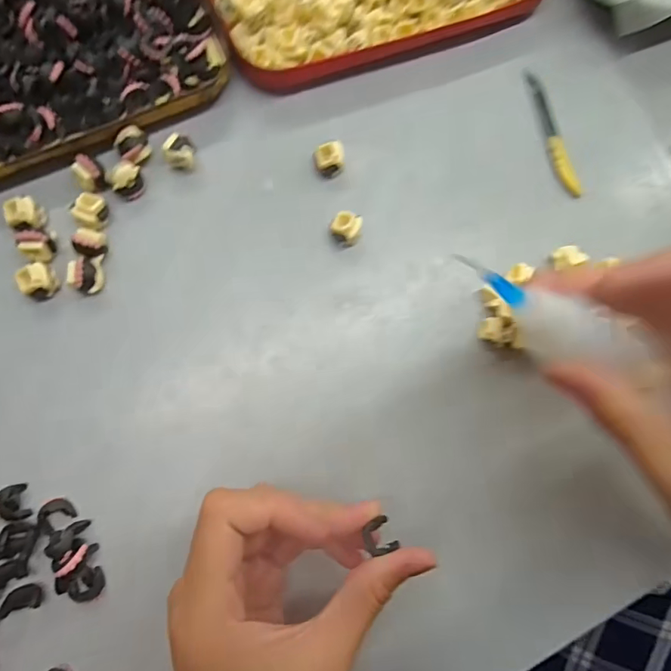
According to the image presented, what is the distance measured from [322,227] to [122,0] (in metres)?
0.156

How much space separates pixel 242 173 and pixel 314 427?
0.463 feet

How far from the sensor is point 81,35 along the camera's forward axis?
240mm

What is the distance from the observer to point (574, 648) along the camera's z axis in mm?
352

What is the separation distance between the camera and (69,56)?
9.26 inches

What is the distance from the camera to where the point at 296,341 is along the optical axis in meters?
0.244

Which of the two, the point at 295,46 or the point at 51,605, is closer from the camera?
the point at 51,605

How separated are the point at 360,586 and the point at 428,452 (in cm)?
8.8

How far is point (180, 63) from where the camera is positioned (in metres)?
0.249

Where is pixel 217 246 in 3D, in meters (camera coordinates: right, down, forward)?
(-0.062, -0.046, 0.247)

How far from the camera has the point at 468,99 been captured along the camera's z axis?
0.284 meters

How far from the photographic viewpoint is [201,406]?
0.232m

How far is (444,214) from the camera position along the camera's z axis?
0.265m

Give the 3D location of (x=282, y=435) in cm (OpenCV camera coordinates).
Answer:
(-2.6, 4.9, 23.1)

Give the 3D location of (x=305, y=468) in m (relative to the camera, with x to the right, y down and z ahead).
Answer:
(-0.014, 0.064, 0.228)

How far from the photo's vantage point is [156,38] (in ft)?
0.808

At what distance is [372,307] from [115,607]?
18.6 centimetres

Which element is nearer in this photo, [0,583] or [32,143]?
[0,583]

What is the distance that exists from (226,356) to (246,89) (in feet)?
0.493

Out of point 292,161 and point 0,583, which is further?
point 292,161

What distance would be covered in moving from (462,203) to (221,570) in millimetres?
219
